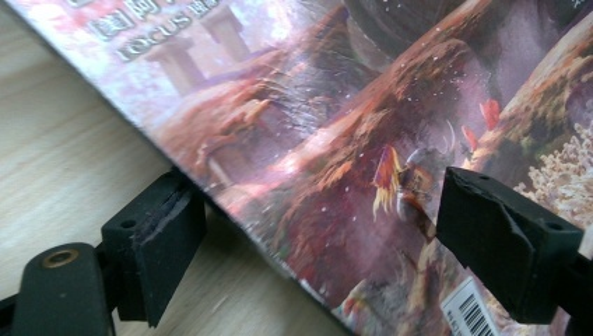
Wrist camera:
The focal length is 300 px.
**Question:** Camera-to-spot at (90, 101) range? (Unit: metres)
**Answer:** Looks like 0.115 m.

**Question:** Compared with the spot at (242, 94), is the spot at (127, 242) closer to the camera? Yes or no?
**Answer:** yes

**Question:** What's the z-distance of the spot at (327, 279) from the camera? (Unit: metres)
**Answer:** 0.083 m.

**Question:** The spot at (176, 35) from the spot at (39, 249), distance? (Unit: metres)
**Answer:** Somewhere around 0.073 m.

**Question:** Check: the spot at (176, 35) nearer than 0.045 m to camera? Yes or no?
**Answer:** no

**Question:** Estimate depth: the spot at (39, 249). (Unit: metres)
**Answer:** I'd say 0.087 m.

**Question:** I need to know if the spot at (134, 18) is closer than 0.039 m to the camera. Yes or no?
**Answer:** no

